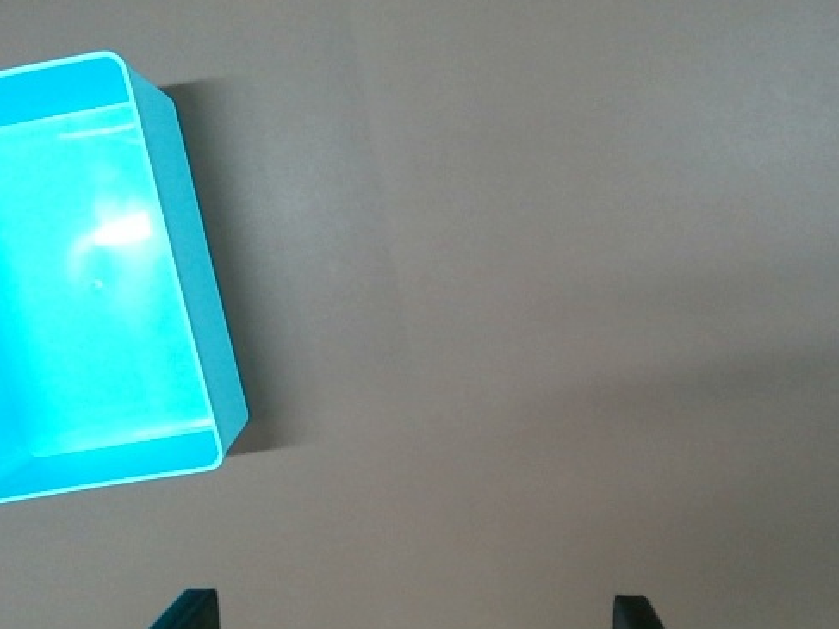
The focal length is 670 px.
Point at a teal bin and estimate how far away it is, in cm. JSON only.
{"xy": [68, 357], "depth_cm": 62.6}
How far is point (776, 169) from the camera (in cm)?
57.8
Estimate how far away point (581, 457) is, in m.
0.641
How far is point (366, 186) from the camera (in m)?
0.586
